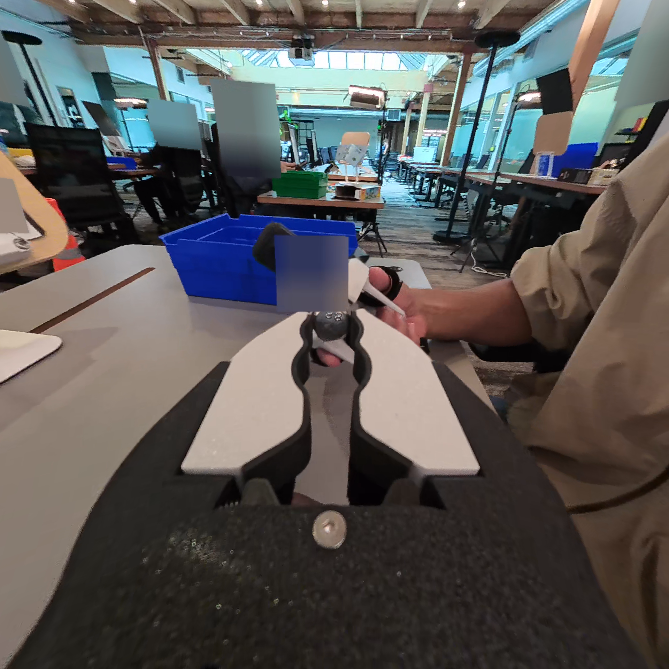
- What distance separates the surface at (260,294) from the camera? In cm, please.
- Around 46.6 centimeters.
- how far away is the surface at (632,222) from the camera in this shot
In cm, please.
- Around 30.3 centimeters.
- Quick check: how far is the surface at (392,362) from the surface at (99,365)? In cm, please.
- Somewhere around 38.2 centimeters.
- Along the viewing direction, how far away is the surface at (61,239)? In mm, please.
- The depth is 339 millimeters.
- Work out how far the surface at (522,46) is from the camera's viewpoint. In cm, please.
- I'd estimate 467.3 centimeters.
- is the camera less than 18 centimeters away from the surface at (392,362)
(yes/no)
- Yes.
